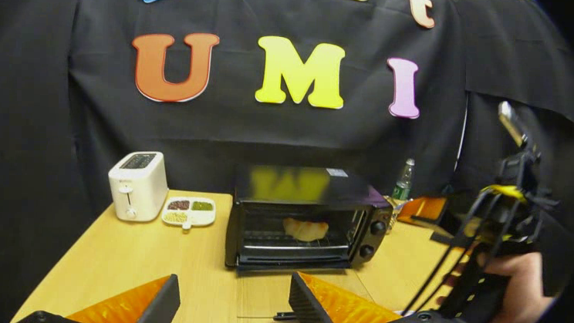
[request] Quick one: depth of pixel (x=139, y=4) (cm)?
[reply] 59.7 centimeters
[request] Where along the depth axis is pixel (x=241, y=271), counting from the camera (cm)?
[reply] 44.3 centimeters
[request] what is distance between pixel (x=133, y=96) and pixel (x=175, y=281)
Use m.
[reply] 0.808 meters
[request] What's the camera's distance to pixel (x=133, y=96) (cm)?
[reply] 69.7 centimeters
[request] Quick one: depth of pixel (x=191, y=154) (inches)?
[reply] 31.8 inches
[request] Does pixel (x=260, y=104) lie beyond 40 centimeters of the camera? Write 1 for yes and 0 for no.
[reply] 1
